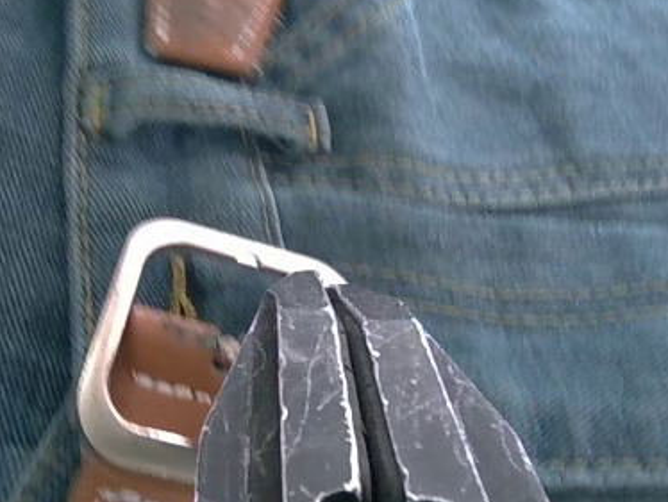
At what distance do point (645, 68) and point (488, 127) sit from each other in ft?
0.19

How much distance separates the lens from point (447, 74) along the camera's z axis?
17.1cm

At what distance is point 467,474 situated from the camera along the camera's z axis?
6.3 cm

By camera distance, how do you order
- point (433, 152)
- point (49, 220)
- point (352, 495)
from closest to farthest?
point (352, 495) → point (49, 220) → point (433, 152)

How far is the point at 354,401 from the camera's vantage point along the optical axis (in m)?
0.07

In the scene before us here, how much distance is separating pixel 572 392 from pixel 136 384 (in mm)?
75

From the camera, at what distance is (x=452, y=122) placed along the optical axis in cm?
16.0

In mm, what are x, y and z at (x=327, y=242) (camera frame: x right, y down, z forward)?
(-1, -2, 133)

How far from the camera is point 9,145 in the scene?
12.7cm

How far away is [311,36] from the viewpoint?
0.16m

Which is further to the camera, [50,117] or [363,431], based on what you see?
[50,117]

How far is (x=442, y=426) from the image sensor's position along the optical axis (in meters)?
0.07

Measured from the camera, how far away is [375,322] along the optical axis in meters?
0.08

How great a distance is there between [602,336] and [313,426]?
0.09 meters

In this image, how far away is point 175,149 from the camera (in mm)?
133

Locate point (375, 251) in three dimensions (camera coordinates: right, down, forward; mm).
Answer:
(8, 0, 134)

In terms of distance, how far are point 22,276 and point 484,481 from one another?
8.9cm

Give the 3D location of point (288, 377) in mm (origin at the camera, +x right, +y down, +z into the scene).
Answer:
(-5, 13, 70)

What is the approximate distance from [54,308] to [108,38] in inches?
2.18

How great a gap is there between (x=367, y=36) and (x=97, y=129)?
69 millimetres

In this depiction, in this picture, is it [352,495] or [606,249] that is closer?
[352,495]

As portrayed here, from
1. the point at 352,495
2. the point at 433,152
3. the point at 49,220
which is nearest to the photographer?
the point at 352,495

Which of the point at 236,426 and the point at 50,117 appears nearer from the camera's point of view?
the point at 236,426
